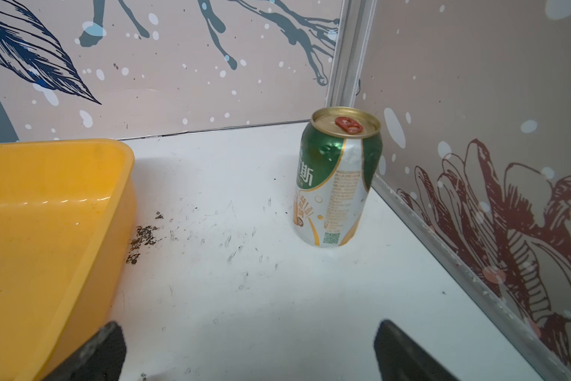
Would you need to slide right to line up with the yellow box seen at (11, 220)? no
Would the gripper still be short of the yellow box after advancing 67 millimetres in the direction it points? yes
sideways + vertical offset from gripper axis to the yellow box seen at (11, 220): left by 261 millimetres, then down by 64 millimetres
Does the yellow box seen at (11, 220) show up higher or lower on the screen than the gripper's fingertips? higher
